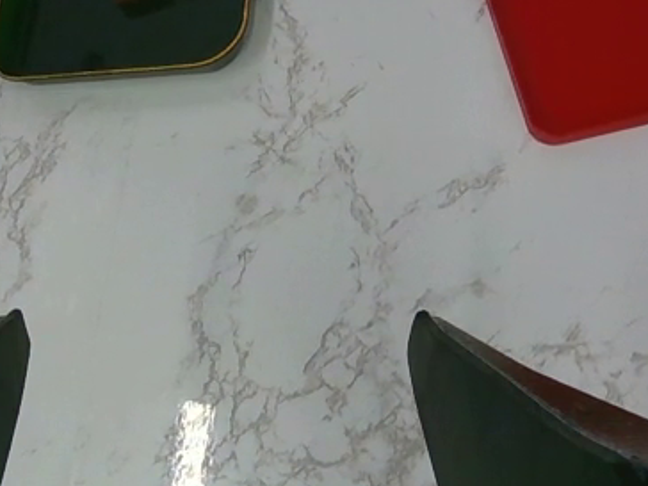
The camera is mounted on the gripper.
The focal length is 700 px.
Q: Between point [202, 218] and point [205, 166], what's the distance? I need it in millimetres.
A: 33
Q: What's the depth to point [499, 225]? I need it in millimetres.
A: 375
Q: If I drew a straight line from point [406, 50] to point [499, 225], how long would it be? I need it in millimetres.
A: 117
